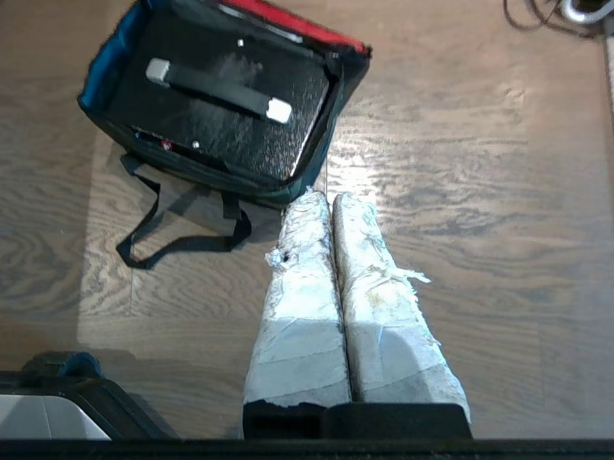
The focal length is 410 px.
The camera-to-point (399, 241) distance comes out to 614 millimetres.
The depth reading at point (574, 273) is 608 millimetres.
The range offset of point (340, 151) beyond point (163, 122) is 140 millimetres.
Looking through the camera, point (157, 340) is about 593 millimetres away.
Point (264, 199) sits 499 millimetres from the camera.
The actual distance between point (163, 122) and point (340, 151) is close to 267 millimetres.
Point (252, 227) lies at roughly 619 millimetres from the camera.
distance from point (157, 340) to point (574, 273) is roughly 618 millimetres
